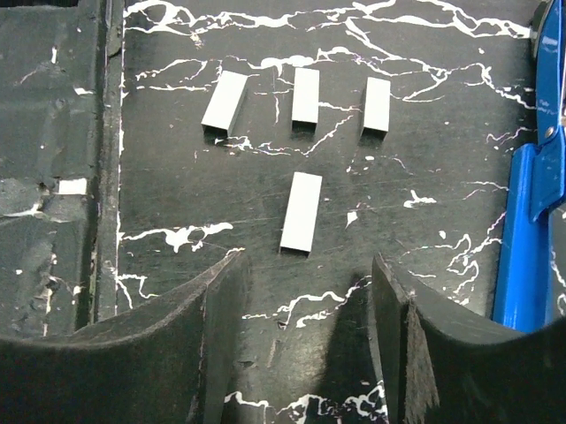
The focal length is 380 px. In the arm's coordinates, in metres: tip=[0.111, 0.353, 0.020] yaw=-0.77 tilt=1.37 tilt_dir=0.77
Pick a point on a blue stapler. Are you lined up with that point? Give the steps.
Blue stapler: pixel (554, 246)
Spot straight below the gripper: (304, 269)
Offset right in the image ~ 0.101 m
Offset up in the image ~ 0.006 m
Image right, in the arm's axes = (cos(yaw), sin(yaw)) = (cos(-0.77), sin(-0.77)) = (0.718, -0.696)
Image up, in the arm's axes = (-sin(yaw), cos(yaw)) = (0.696, 0.718)
Move = offset right * image right + offset up * image up = 0.101 * (0.718, -0.696) + 0.006 * (0.696, 0.718) = (0.077, -0.066) m
Target = tip + move = (0.111, 0.353) + (0.077, -0.066) = (0.188, 0.287) m
Distance to move = sqrt(0.077**2 + (-0.066)**2) = 0.101 m
Lined up (within 0.02 m)? 0.101 >= 0.02, so no
